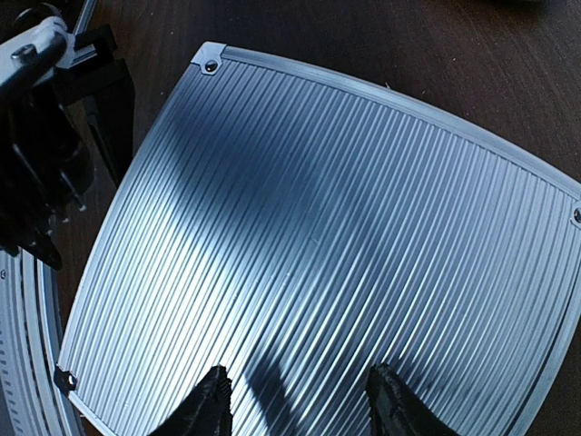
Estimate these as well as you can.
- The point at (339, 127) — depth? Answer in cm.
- 11.3 centimeters.
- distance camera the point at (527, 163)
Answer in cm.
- 9.5 centimeters.
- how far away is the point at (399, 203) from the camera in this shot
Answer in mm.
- 104 millimeters.
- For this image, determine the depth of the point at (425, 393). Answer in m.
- 0.089 meters.
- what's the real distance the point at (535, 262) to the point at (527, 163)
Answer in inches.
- 1.5 inches.
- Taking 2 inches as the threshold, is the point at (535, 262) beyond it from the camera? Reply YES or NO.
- YES.
